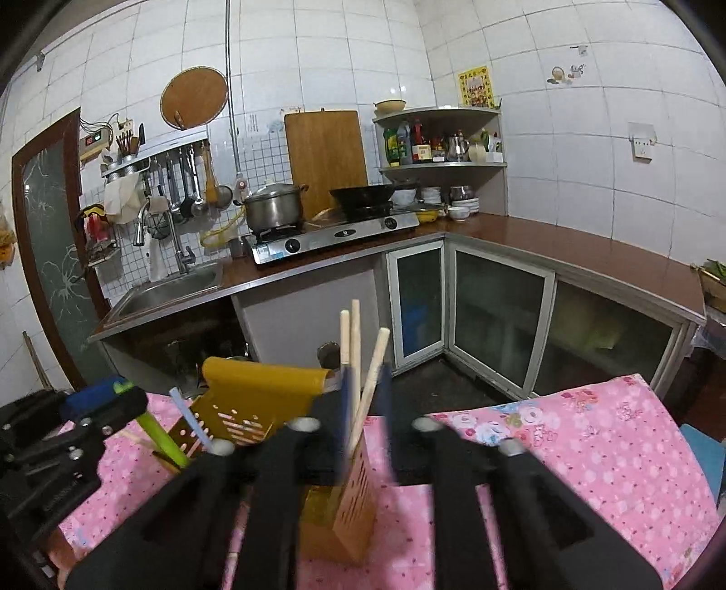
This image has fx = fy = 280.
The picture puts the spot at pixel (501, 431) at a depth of twenty-seven centimetres.
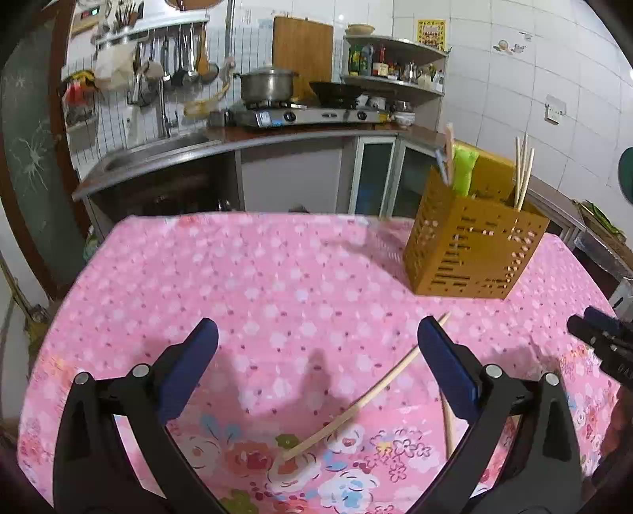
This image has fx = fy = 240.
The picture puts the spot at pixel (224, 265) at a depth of twenty-eight centimetres.
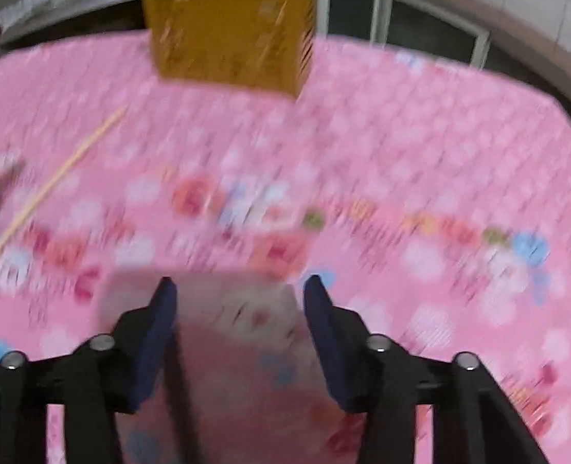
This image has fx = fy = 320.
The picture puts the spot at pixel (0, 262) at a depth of fifteen centimetres.
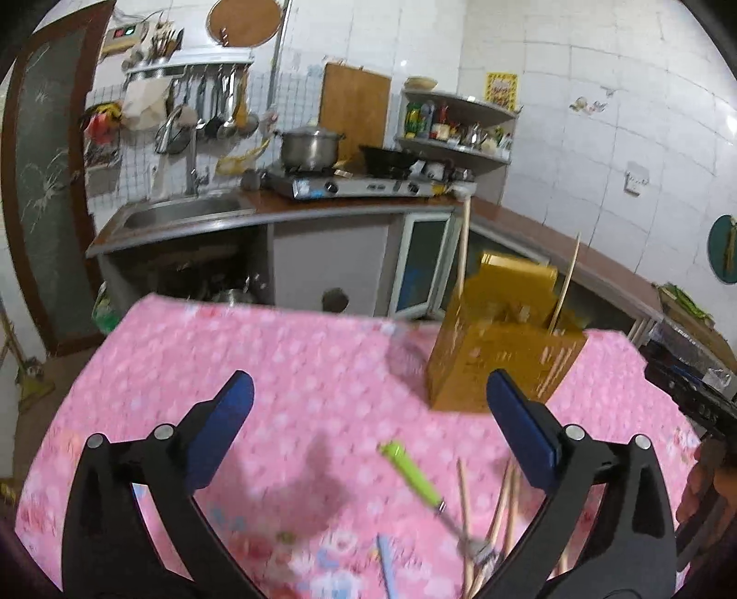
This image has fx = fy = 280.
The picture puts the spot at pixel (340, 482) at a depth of twenty-one centimetres.
